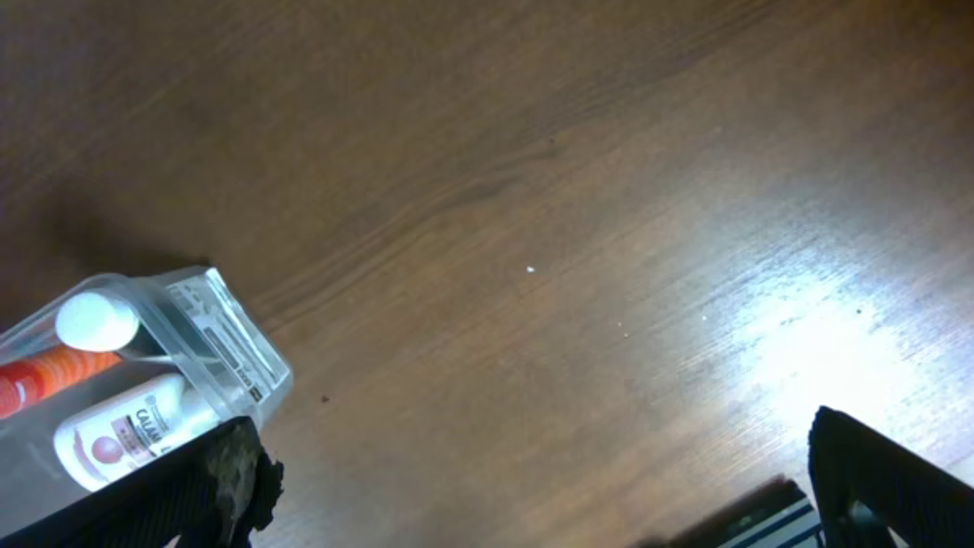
Relative to the gripper, the bottle seen at (109, 439) is on the left.
The approach-axis offset between the TCP and the bottle seen at (109, 439) is twenty centimetres.
